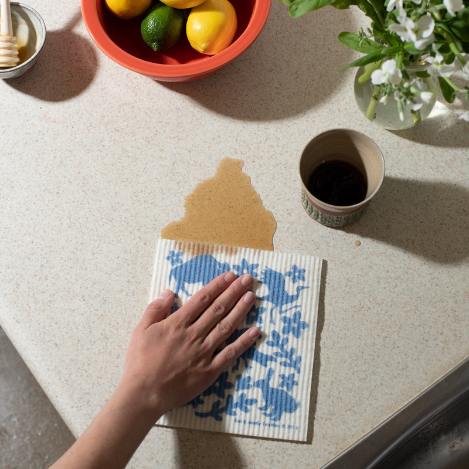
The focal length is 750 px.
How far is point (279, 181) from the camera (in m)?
0.81
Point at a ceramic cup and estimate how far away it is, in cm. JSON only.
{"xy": [347, 154], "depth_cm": 75.8}
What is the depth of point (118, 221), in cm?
80.4
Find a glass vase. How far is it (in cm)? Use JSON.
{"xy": [390, 105], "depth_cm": 77.4}
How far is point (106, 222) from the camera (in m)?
0.80
